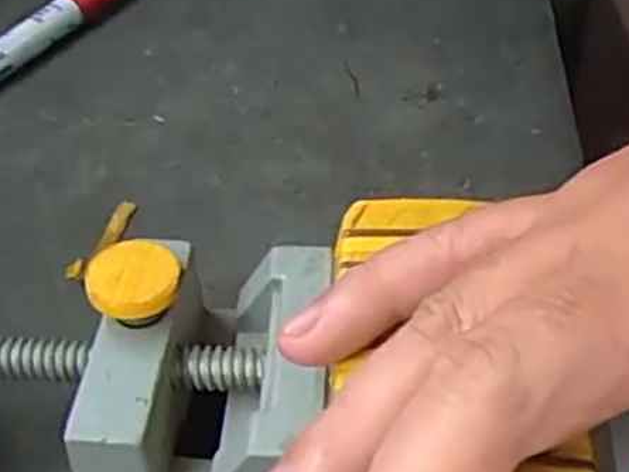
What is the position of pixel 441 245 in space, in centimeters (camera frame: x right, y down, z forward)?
(2.9, 0.2, 20.6)

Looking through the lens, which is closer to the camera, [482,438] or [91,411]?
[482,438]

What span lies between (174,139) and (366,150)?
76mm

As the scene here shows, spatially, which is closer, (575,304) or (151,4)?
(575,304)

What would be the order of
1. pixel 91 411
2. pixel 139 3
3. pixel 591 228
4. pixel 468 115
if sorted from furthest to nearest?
pixel 139 3
pixel 468 115
pixel 91 411
pixel 591 228

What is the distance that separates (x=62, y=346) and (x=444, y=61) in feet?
0.71

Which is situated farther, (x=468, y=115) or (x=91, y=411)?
(x=468, y=115)

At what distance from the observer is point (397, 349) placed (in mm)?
182

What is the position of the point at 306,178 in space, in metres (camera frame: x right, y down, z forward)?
(-0.003, -0.021, 0.335)

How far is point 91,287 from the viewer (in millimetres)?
221

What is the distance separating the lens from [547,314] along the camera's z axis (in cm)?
16.3

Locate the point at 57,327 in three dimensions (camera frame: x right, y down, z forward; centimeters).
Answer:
(-8.5, 3.0, 29.3)

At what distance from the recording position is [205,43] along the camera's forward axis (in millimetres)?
399

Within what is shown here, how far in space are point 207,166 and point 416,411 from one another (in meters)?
0.20

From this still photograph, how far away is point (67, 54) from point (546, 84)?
0.20m

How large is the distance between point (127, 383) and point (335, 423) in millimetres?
64

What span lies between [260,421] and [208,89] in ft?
0.64

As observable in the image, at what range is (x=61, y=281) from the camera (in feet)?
0.99

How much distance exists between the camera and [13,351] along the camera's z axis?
0.780 ft

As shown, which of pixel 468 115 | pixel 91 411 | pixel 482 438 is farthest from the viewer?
pixel 468 115

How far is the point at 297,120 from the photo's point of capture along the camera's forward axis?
356 mm

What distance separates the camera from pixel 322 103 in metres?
0.36

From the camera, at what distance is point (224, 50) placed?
0.39m
